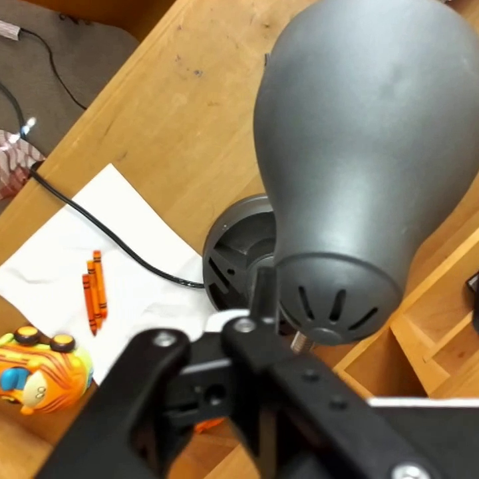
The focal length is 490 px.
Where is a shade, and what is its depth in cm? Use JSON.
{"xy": [374, 120], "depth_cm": 19.7}
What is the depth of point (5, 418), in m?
0.625
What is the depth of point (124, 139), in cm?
55.7
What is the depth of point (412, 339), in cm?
42.5
